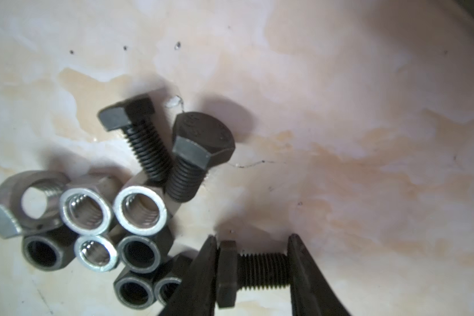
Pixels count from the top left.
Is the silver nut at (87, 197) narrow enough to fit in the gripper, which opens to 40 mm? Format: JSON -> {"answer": true}
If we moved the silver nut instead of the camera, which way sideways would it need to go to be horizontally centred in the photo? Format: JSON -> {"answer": "right"}
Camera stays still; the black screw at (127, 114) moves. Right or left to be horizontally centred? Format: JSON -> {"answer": "right"}
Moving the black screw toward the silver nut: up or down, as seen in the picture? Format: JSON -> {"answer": "down"}
